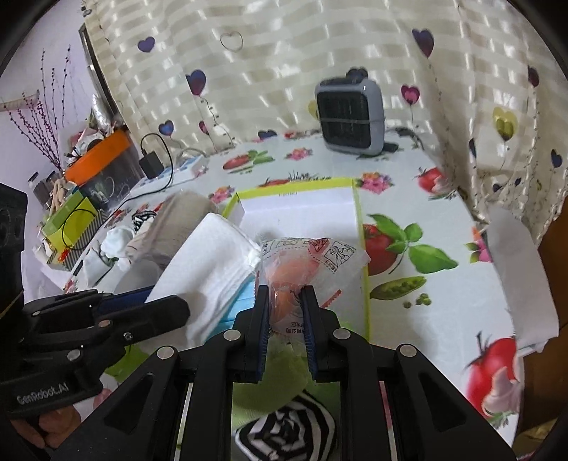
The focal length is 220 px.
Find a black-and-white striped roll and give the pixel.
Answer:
(284,431)

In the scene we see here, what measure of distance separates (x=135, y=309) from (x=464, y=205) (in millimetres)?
315

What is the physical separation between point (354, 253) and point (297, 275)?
0.043m

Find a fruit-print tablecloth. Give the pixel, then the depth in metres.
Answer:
(419, 291), 0.155 metres

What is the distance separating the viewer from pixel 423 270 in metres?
0.167

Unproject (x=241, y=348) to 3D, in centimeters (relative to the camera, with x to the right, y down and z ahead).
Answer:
(-1.6, 4.2, 7.4)

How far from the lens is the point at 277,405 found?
9.2cm

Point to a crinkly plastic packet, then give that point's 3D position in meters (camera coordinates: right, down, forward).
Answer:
(309, 255), at (0.015, 0.010, 0.121)

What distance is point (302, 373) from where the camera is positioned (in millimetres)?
99

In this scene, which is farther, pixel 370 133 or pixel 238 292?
pixel 370 133

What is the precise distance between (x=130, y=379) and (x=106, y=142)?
727 mm

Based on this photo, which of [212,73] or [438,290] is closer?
[438,290]

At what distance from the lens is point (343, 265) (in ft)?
0.417

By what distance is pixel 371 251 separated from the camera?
0.200 metres

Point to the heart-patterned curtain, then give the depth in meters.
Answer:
[284, 71], 0.366 meters

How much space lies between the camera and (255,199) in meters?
0.278

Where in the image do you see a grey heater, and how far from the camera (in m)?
(350, 117), 0.292 m

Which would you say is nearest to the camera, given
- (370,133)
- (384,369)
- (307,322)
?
(384,369)

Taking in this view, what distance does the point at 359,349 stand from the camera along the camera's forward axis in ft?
0.224

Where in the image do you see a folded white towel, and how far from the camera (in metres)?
[209, 262], 0.126 metres

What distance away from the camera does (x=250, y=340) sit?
76 millimetres

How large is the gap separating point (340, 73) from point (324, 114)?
0.146 metres

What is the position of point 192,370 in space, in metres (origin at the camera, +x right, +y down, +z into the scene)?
(-0.033, 0.048, 0.063)
